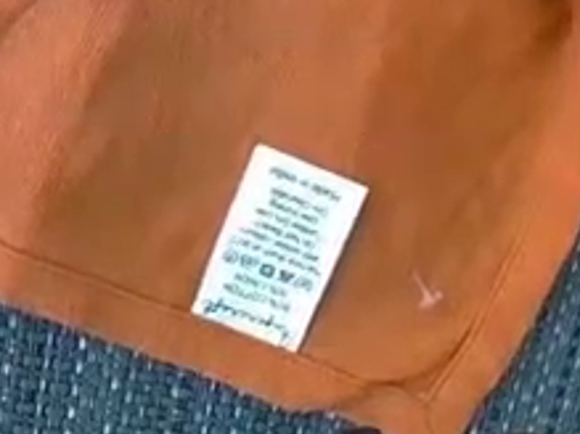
How far back from the lens is the point at (149, 80)? A rough figure will do.
Depth: 7 inches.
Please tell me the depth of the point at (107, 86) as seen from the camera. A rough figure will do.
7 inches or so.
What's the camera's distance to the point at (374, 72)? A rough figure will do.
About 7 inches from the camera.
